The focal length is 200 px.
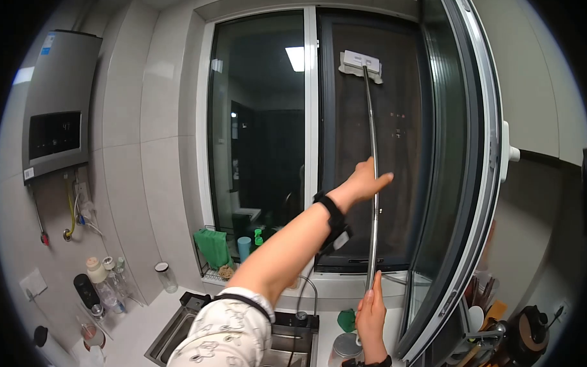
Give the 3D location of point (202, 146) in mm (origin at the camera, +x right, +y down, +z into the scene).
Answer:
(-412, -172, 814)

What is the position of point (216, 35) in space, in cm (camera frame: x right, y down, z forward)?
(-38.3, -75.0, 72.8)

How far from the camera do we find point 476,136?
0.749 feet

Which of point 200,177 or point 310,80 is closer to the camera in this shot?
point 310,80

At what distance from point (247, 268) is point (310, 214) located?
0.405 feet

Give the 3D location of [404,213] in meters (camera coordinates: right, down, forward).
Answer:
(0.547, 0.141, 0.851)

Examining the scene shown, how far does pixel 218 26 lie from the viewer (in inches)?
27.99

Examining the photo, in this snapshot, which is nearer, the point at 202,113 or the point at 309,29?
the point at 309,29

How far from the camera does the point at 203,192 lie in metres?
0.860

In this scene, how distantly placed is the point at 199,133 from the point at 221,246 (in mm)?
511

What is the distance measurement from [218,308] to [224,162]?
3.529ft

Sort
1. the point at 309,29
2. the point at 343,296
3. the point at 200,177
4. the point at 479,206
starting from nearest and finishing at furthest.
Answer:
1. the point at 479,206
2. the point at 309,29
3. the point at 343,296
4. the point at 200,177

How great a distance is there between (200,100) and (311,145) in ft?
1.806

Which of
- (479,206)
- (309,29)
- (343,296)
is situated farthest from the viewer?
(343,296)

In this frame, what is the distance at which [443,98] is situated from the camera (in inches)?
22.34

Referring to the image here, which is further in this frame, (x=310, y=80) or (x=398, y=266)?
(x=398, y=266)

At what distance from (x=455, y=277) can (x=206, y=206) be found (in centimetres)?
96.0

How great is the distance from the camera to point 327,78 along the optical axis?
29.96 inches

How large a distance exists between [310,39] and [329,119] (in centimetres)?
37.1

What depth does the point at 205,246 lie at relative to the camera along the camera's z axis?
78.4cm

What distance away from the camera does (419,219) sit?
28.90 inches

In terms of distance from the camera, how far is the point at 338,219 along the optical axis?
1.008 ft

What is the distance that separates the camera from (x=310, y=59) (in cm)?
68.5
